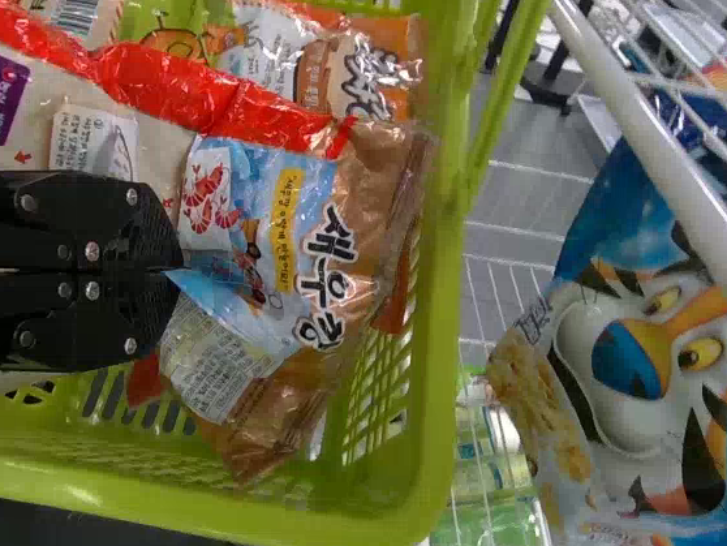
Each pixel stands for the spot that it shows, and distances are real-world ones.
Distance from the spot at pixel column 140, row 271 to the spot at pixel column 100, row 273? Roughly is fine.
16 millimeters
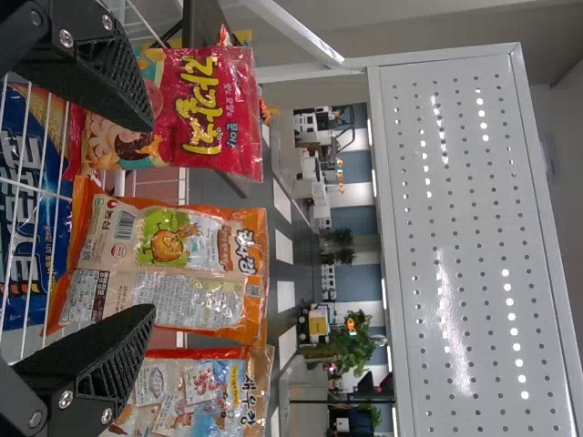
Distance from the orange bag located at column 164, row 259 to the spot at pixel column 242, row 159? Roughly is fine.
150 millimeters
